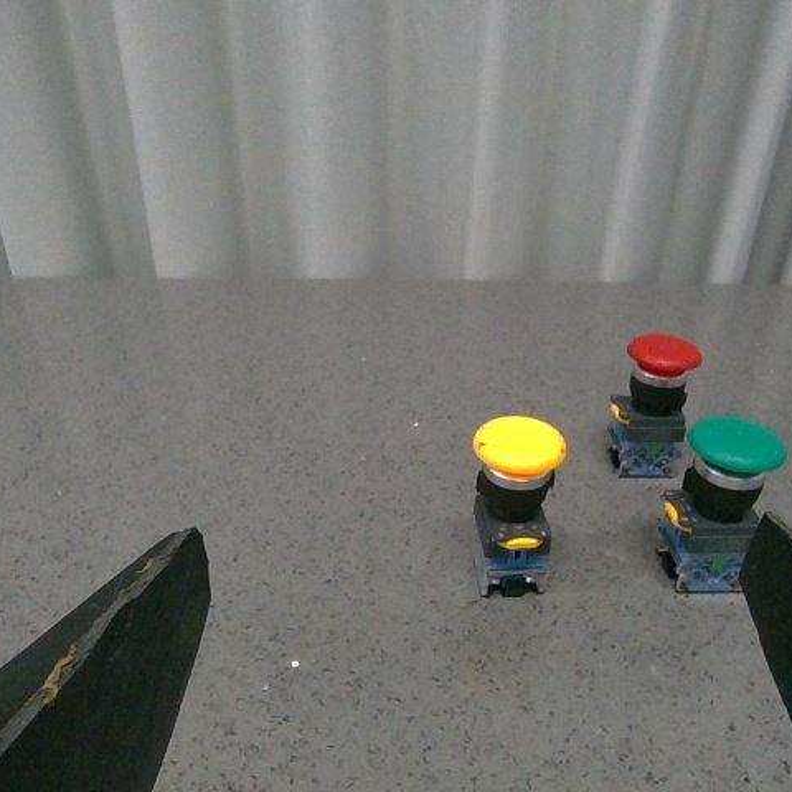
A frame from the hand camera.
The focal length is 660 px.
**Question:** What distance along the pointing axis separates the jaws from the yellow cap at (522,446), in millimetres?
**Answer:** 149 mm

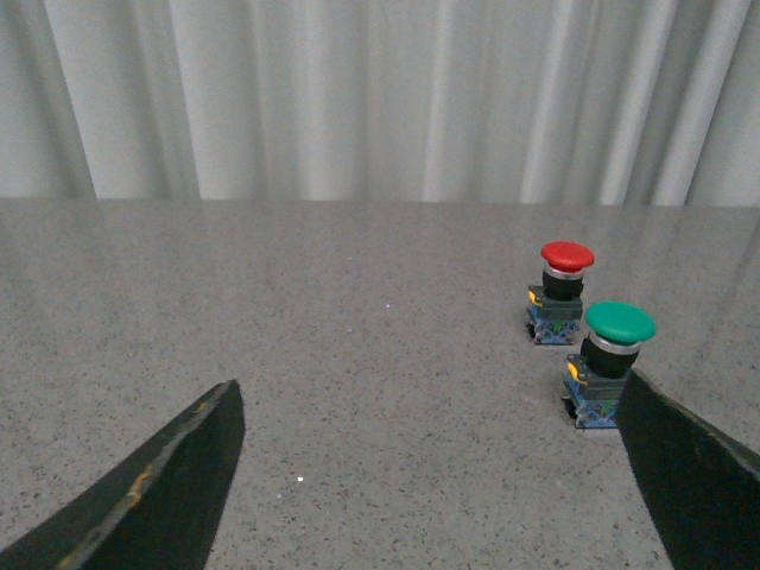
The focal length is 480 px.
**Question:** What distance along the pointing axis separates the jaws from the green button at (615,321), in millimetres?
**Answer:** 149 mm

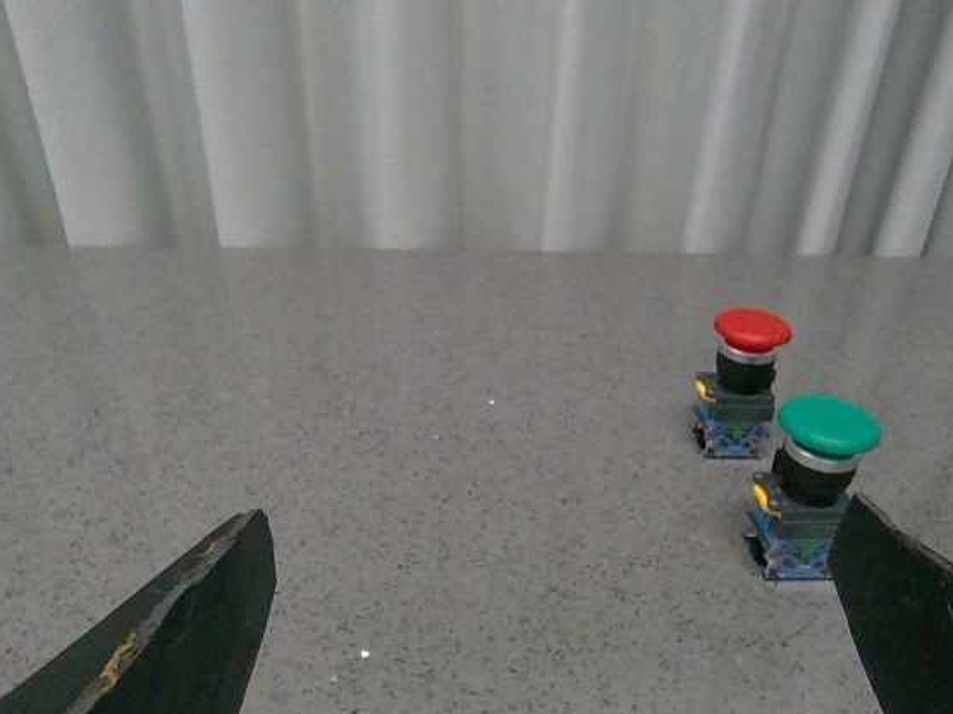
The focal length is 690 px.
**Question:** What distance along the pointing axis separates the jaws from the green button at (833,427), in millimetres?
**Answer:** 145 mm

